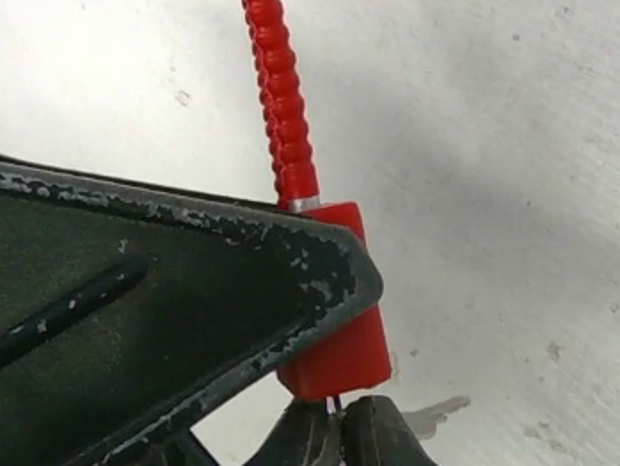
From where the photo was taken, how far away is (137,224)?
0.12 m

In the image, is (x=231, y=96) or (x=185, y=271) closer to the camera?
(x=185, y=271)

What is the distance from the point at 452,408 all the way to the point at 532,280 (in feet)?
0.18

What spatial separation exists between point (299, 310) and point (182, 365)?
2.0 centimetres

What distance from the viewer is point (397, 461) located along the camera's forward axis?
10.1 centimetres

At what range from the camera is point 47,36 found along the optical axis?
402 millimetres

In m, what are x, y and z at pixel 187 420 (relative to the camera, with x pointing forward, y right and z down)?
(0.114, -0.018, 0.028)

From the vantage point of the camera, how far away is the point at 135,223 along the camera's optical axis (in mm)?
116

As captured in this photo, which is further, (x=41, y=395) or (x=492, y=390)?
(x=492, y=390)

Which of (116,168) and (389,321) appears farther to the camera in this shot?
(116,168)

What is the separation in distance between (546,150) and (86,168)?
25.4cm

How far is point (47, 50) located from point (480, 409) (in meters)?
0.29

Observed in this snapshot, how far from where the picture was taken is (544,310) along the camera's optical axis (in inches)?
8.41

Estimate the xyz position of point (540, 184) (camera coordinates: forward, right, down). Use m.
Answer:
(0.210, 0.063, -0.013)

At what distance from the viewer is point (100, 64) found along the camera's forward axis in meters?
0.37

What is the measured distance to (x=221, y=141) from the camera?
1.021ft

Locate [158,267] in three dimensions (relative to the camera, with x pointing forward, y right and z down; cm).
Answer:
(11.7, -2.2, 0.5)

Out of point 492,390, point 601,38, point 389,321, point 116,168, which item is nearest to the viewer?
point 601,38

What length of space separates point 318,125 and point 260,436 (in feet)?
0.45

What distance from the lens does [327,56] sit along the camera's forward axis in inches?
10.35

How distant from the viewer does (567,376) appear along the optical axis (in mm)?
211

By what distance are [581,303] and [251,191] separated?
0.14 metres

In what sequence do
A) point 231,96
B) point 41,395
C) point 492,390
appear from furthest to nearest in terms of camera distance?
point 231,96 → point 492,390 → point 41,395
